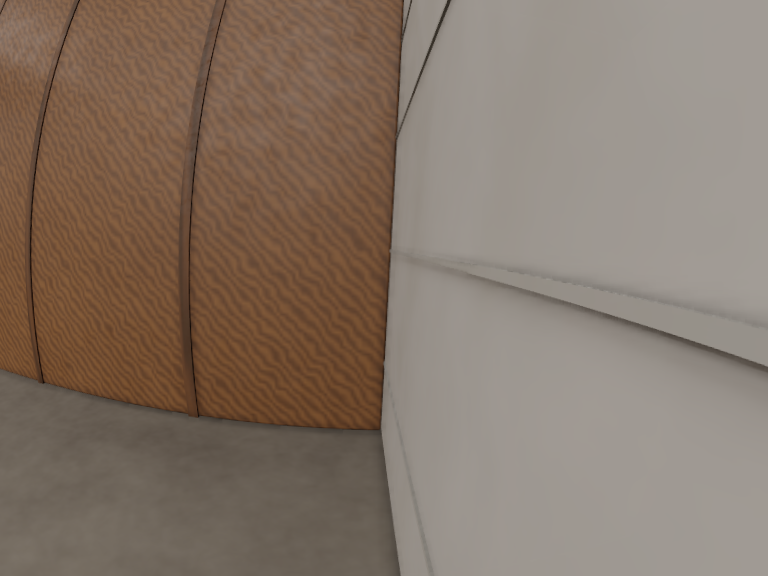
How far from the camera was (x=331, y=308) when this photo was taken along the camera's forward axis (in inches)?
44.41

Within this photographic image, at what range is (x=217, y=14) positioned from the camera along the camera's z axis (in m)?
0.96

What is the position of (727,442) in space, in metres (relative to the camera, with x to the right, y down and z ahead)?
(0.093, 0.042, 0.060)

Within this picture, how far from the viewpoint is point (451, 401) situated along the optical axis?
351 mm

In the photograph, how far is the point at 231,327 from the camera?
1114 mm

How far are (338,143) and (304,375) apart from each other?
0.75 meters

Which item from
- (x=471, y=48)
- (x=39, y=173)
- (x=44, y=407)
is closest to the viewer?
(x=471, y=48)

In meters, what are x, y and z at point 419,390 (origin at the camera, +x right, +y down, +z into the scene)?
(0.053, 0.154, 0.530)

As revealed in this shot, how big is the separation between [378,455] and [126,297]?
3.352ft

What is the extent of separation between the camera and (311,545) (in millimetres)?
634

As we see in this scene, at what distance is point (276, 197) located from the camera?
3.527ft

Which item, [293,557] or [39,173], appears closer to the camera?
[293,557]

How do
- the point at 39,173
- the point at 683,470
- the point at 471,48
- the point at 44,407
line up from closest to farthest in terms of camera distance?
1. the point at 683,470
2. the point at 471,48
3. the point at 44,407
4. the point at 39,173

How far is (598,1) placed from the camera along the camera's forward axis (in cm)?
10.8

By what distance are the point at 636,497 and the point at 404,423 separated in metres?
0.60

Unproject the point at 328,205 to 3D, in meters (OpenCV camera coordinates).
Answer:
(-0.170, -0.253, 1.089)

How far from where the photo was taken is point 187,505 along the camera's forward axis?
0.68m

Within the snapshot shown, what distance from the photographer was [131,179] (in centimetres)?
102.6

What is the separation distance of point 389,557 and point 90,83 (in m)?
1.85

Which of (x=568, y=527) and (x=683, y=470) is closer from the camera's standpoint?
(x=683, y=470)

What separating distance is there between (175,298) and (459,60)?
1119mm

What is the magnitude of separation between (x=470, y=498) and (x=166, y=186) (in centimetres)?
123.3
